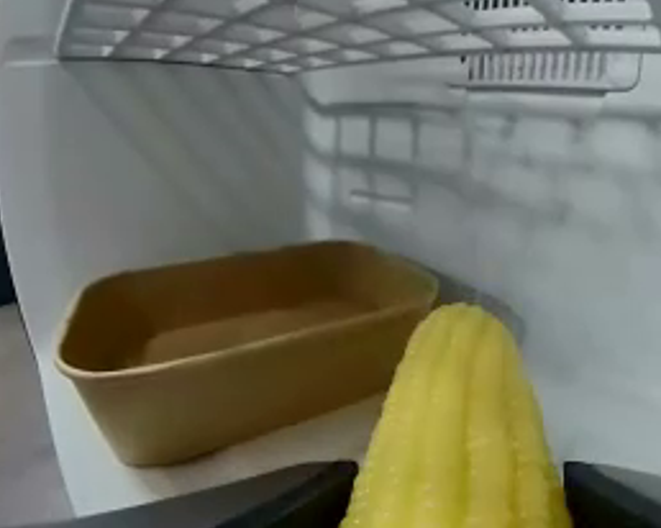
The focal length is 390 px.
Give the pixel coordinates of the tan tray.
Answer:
(242, 337)

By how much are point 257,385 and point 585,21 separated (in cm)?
17.2

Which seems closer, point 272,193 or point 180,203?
point 180,203

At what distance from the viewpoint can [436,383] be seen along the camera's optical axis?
0.11m

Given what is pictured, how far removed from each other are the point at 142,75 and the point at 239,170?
0.09m

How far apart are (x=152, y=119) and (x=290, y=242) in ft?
0.44

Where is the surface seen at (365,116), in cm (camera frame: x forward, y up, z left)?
(25.7, 10.0, -2.0)

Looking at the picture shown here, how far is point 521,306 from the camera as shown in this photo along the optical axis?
0.614 feet

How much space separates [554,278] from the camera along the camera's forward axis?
16.9 cm

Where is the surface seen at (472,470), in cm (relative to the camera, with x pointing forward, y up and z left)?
(8.0, -4.9, -3.1)

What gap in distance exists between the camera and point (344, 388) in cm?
16.4

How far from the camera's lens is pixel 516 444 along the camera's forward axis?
0.09 meters

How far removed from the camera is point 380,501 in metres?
0.08

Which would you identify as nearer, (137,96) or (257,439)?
(257,439)

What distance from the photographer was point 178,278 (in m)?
0.23

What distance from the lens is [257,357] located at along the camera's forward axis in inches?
5.62

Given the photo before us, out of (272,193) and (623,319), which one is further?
(272,193)

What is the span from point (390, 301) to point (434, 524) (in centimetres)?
16.1
